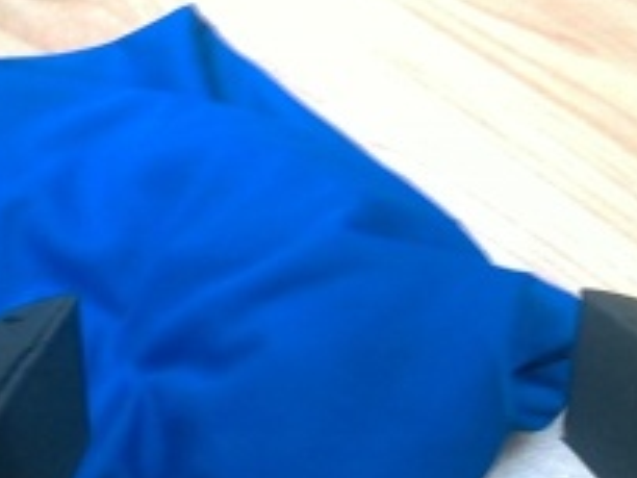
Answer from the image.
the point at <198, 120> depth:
6 inches.
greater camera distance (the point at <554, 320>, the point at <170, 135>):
The point at <170, 135>.
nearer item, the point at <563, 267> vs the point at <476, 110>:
The point at <563, 267>.
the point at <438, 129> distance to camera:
7 inches.
